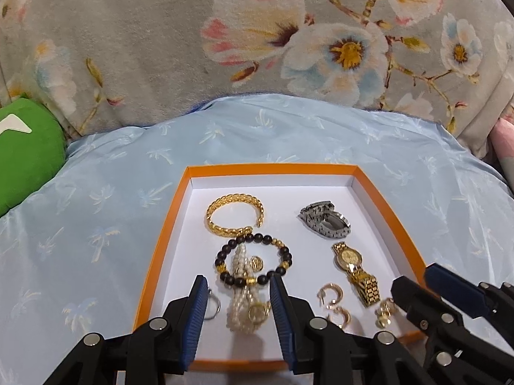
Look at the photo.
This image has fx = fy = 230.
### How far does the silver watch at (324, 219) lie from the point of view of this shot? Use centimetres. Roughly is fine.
Looks like 21 centimetres.

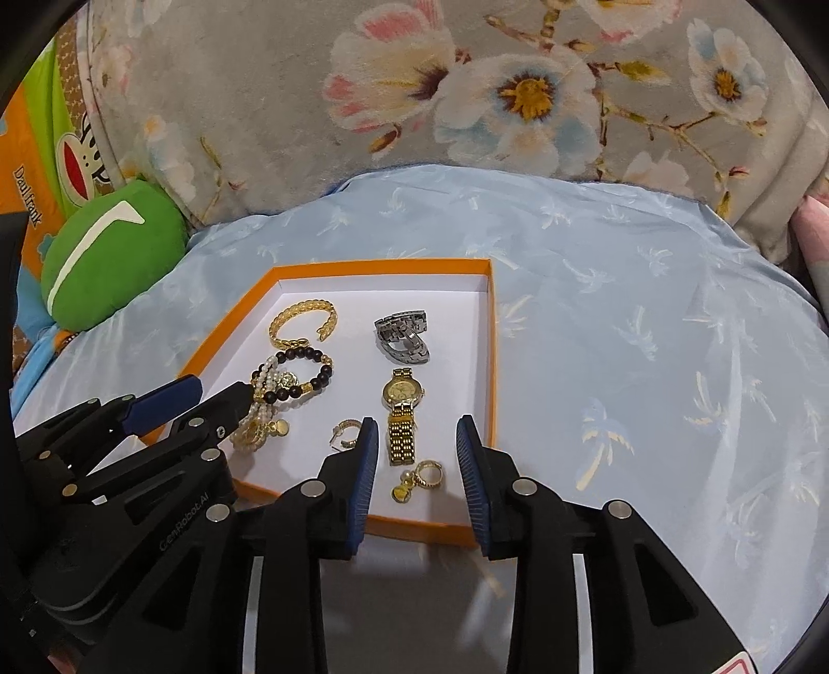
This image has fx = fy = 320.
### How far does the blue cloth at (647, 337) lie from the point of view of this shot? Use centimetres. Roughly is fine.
Looks like 20 centimetres.

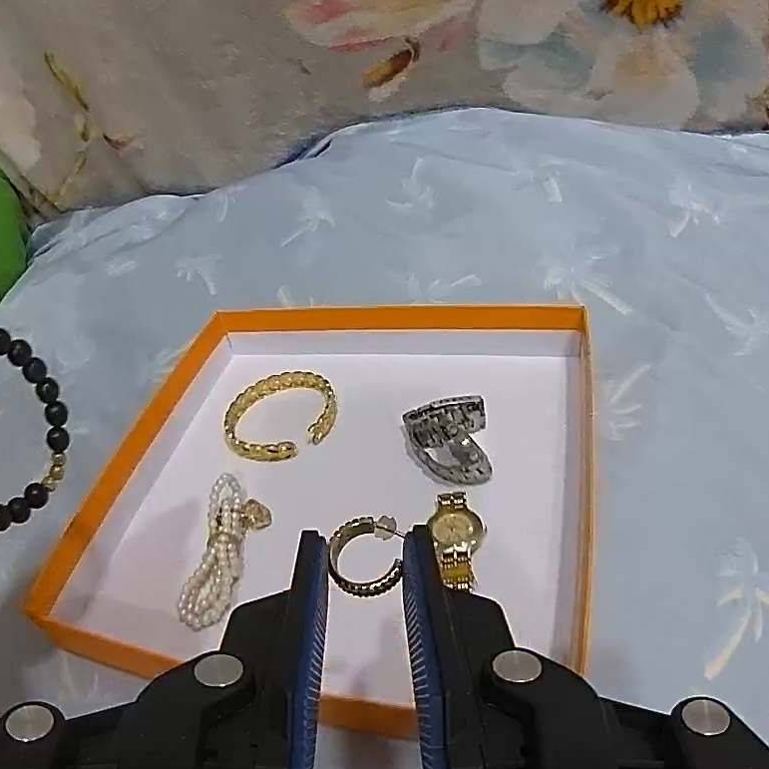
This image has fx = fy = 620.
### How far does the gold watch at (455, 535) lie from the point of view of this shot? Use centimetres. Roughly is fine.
Looks like 23 centimetres.

